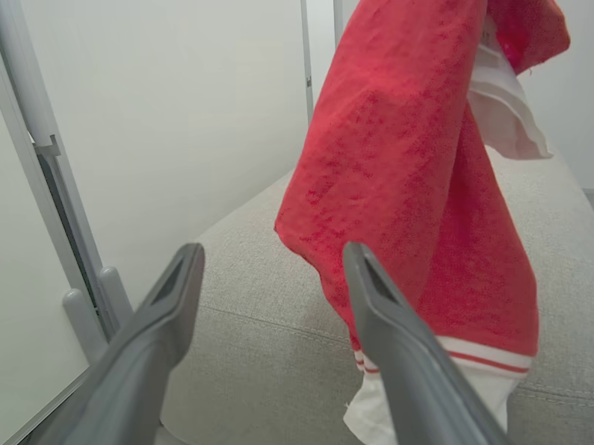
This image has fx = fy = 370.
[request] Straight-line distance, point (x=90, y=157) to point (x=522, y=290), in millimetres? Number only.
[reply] 681
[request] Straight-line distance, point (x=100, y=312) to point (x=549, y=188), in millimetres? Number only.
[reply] 802
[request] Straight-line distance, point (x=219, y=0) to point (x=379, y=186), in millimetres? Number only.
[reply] 938
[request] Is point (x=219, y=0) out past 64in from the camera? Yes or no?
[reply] No
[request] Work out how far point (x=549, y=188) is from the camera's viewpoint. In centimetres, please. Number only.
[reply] 53
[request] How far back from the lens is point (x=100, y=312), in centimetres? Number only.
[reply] 71
